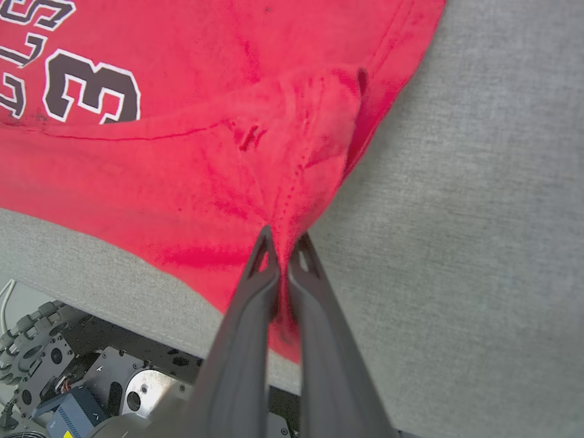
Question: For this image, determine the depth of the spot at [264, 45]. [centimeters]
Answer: 14.8 centimeters

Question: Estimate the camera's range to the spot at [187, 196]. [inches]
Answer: 6.1 inches

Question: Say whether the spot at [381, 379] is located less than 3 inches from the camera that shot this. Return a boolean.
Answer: False

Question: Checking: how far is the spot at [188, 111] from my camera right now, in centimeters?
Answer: 15.6 centimeters

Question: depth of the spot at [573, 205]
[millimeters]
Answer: 124 millimeters

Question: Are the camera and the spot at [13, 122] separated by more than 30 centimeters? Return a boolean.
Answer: False

